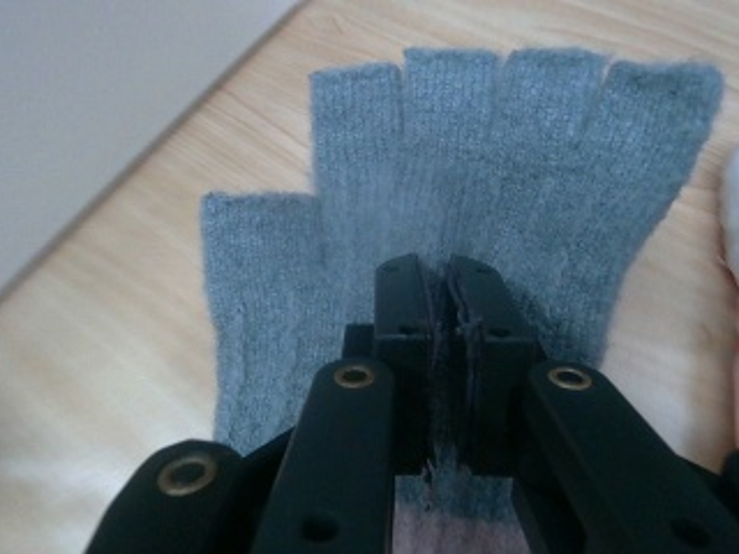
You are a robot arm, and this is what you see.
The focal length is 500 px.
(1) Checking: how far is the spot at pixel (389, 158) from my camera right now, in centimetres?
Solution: 11.6 cm
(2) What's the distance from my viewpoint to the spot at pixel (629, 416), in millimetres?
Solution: 60 mm
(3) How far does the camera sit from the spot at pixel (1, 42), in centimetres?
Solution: 16.4 cm
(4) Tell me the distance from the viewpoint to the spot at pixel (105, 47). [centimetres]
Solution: 19.2 cm
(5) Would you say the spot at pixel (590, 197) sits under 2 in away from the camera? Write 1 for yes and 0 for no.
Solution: 0
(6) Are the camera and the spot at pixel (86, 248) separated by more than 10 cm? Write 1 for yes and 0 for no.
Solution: 1
